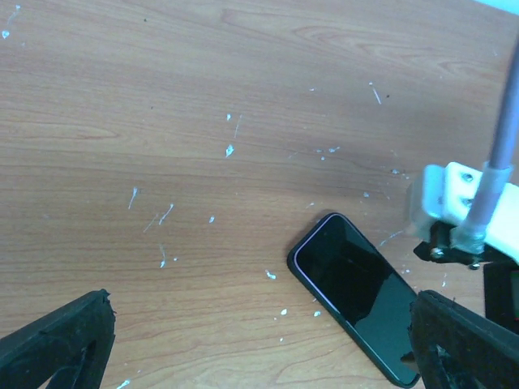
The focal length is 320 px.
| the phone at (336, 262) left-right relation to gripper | right |
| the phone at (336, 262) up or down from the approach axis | down |
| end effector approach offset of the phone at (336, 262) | 16.1 centimetres |
